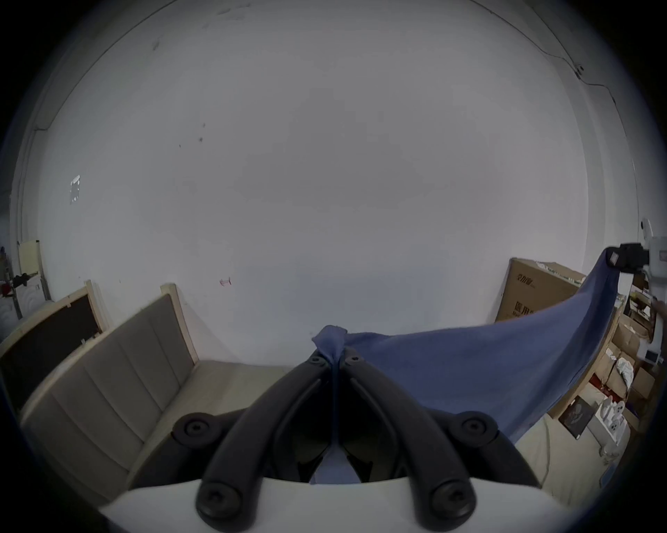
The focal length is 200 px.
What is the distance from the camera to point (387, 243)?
66.8 centimetres

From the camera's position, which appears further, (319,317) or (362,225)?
(319,317)

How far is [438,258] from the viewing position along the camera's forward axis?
2.272 feet

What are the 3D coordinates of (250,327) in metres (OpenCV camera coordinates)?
(-0.335, 0.241, 0.729)

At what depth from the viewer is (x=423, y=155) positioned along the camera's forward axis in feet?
1.925

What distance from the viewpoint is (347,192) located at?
0.616m

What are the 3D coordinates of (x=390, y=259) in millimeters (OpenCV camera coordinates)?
(203, -29, 684)

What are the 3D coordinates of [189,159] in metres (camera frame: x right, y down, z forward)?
(-0.543, -0.409, 0.541)

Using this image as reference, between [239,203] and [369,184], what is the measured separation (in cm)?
44.1

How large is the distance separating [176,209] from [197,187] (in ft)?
0.424

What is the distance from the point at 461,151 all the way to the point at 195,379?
4.710ft

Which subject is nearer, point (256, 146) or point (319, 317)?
point (256, 146)

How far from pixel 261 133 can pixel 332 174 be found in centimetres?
29.1

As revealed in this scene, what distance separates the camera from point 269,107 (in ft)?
1.693

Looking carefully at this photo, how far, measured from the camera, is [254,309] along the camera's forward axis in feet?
2.326

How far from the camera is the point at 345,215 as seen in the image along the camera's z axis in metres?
0.636

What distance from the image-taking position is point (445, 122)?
547mm

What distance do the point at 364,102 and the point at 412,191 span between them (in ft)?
1.198

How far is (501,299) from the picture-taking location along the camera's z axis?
2.527 feet

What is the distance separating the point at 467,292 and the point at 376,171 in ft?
2.096

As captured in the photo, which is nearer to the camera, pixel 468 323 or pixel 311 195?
pixel 311 195
